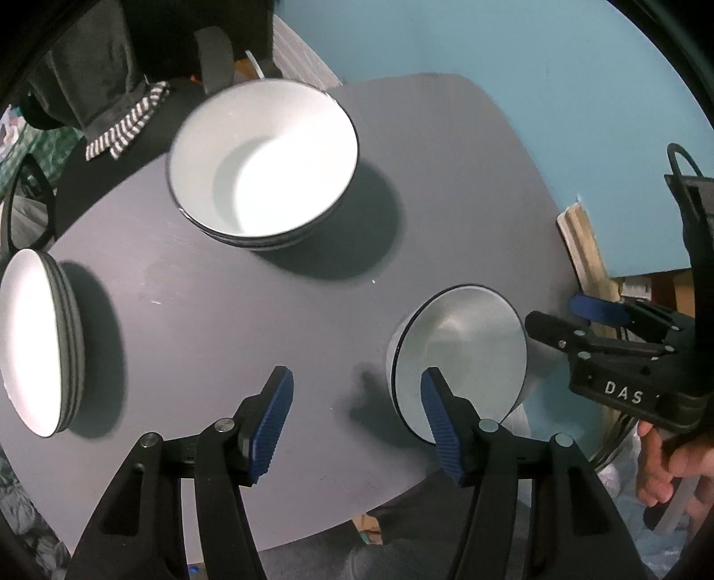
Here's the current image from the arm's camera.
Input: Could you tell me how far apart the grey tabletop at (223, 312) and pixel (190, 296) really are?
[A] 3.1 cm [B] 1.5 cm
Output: A
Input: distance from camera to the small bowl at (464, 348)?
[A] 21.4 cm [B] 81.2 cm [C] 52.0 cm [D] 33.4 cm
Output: A
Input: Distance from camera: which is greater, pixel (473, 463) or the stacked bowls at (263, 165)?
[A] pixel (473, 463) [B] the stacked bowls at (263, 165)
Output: B
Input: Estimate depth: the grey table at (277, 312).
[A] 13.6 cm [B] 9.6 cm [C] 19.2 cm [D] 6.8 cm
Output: C
